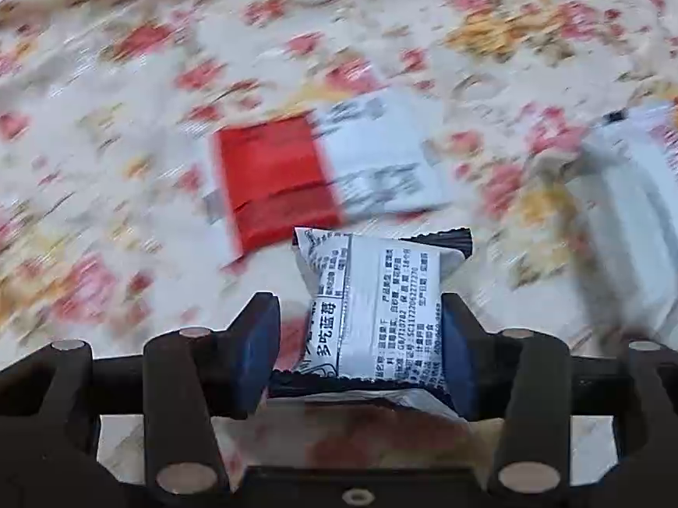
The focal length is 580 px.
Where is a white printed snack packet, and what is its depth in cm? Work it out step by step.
Pixel: (374, 322)
Endpoints: (363, 398), (381, 238)
Size in the image = √((381 - 363)² + (398 - 238)²) = 161 px
Physical size ≈ 4.1 cm
Distance from the camera = focal length · physical size / size in the image = 580 · 4.1 / 161 = 14.8 cm
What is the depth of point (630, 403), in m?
0.080
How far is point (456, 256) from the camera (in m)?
0.149
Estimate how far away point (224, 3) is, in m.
0.234
